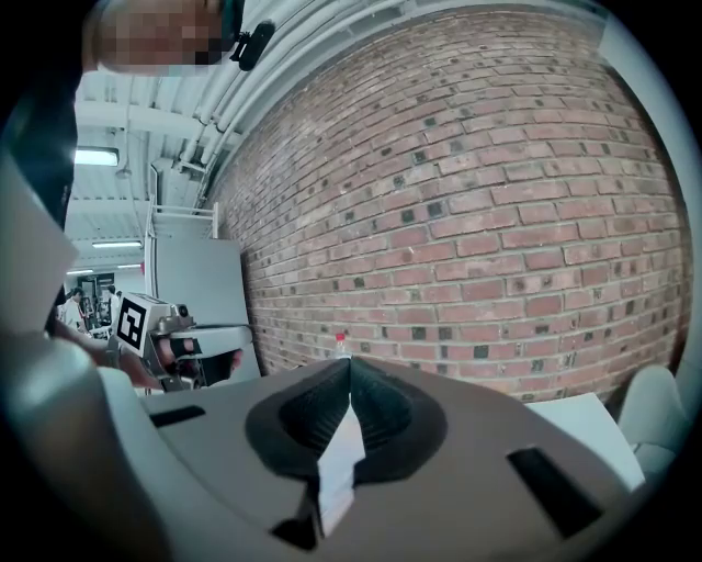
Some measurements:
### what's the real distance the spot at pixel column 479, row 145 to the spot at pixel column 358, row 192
41 cm.

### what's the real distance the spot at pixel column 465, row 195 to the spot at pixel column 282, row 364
116 cm.

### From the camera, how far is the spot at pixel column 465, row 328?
39 cm.

